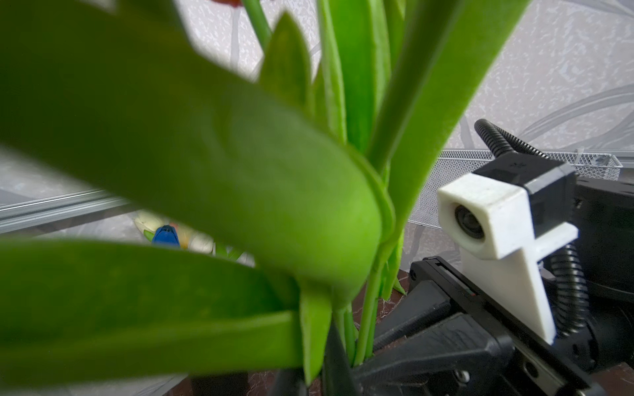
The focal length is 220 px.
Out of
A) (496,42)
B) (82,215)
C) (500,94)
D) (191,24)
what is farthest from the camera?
(500,94)

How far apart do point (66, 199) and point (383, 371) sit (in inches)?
18.00

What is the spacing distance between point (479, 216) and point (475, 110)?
24.32 inches

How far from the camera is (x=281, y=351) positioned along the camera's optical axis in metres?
0.07

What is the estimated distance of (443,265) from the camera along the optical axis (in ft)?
0.56

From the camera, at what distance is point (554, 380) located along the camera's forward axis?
10.2cm

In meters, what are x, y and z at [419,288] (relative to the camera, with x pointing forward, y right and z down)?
(0.150, 0.070, 0.057)

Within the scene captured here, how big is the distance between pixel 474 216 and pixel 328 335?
3.27 inches

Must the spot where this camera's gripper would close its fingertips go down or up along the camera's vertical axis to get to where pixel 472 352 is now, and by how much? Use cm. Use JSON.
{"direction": "down", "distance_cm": 2.1}

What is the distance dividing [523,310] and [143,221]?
0.46m

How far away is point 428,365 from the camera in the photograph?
11.4 centimetres

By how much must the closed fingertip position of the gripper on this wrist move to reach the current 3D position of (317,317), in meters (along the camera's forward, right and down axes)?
(-0.023, 0.001, -0.015)

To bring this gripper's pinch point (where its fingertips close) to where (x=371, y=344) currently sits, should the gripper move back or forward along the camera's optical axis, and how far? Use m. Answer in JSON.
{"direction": "forward", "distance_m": 0.024}

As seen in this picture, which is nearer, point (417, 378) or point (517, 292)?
point (517, 292)

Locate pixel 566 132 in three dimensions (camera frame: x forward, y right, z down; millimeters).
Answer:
(474, 535, -130)

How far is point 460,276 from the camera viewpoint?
15.5cm

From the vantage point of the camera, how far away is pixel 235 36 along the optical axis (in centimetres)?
49.1

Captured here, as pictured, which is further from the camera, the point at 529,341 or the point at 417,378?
the point at 417,378

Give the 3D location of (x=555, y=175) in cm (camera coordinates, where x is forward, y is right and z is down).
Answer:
(9.0, 9.7, -0.8)

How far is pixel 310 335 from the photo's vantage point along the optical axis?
69 millimetres

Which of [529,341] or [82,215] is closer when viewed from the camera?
[529,341]

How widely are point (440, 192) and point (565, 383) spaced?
9.5cm

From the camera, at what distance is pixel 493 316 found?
0.426 ft

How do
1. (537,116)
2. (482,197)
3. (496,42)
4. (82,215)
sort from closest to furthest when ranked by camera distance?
1. (496,42)
2. (482,197)
3. (82,215)
4. (537,116)

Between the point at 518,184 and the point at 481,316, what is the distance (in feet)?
0.25

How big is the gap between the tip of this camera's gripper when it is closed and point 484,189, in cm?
9.4

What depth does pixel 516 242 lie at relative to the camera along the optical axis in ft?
0.31
